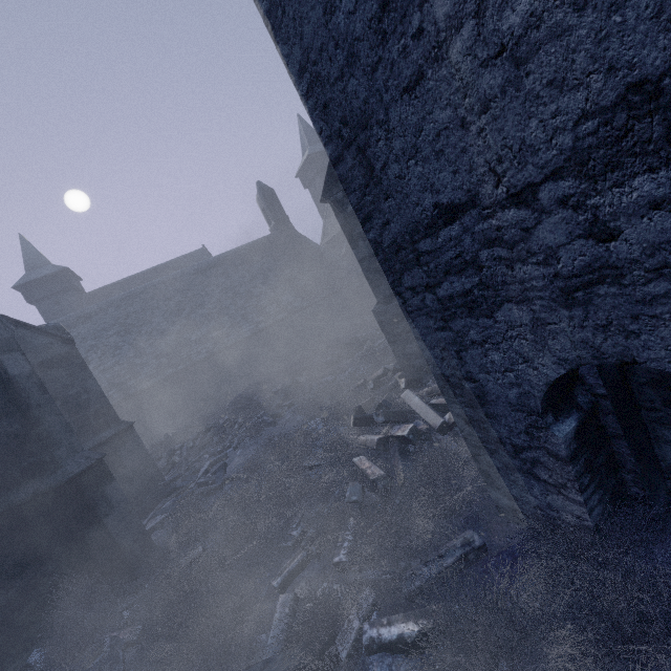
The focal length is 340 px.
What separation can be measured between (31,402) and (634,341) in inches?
287

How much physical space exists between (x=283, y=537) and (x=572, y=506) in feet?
12.7

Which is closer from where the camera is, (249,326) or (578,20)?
(578,20)

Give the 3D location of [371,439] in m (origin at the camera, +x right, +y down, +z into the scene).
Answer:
(0.60, 1.73, 5.56)

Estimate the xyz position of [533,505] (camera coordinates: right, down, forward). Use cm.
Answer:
(187, 161, 317)

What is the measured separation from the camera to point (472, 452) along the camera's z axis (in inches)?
141

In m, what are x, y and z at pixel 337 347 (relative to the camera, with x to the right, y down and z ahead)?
(0.08, 0.59, 16.52)

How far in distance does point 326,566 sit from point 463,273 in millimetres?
3907

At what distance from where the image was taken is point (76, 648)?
4.40 metres

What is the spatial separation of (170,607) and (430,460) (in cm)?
384

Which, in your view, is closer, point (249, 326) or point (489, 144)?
point (489, 144)

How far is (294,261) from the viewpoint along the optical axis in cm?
2395

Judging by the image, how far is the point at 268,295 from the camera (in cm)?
2153

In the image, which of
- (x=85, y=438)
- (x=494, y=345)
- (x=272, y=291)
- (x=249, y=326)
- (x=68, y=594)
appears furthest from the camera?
(x=272, y=291)

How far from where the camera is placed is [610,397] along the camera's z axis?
2.64 meters

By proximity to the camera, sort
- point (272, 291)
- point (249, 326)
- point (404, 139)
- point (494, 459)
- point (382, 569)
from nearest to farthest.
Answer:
point (404, 139), point (494, 459), point (382, 569), point (249, 326), point (272, 291)

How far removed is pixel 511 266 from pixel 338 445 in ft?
16.8

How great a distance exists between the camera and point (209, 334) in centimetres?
1934

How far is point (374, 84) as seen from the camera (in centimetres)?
239

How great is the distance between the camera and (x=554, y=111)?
5.29 feet

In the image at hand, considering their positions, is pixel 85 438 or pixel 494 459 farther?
pixel 85 438

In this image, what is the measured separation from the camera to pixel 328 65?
2.67 meters

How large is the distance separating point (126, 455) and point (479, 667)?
8780 mm
